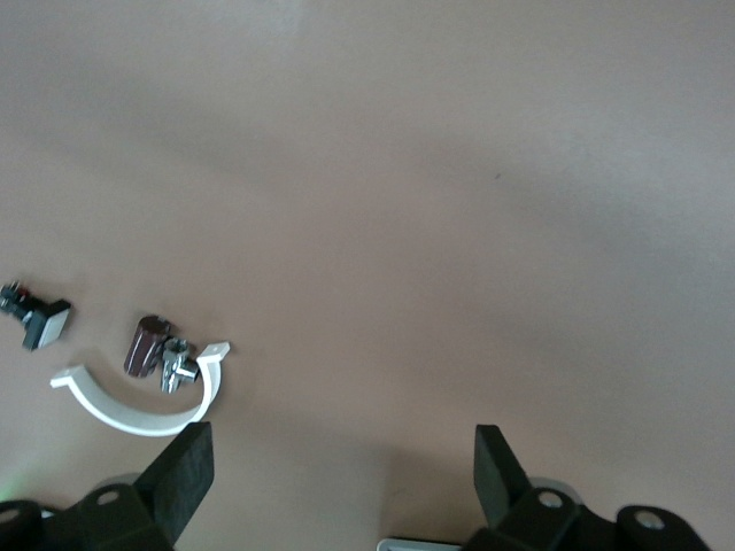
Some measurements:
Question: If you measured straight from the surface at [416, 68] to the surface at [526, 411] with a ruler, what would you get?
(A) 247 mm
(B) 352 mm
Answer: (B) 352 mm

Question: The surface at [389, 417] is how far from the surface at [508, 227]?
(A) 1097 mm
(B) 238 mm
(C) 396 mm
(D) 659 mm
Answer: (B) 238 mm

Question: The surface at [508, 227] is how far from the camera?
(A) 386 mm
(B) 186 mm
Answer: (A) 386 mm

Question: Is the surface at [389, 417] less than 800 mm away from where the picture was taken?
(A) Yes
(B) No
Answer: (A) Yes

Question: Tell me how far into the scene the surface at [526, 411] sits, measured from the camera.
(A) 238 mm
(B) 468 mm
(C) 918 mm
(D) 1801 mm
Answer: (B) 468 mm

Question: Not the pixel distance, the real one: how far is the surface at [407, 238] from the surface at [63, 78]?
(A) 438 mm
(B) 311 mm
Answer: (B) 311 mm

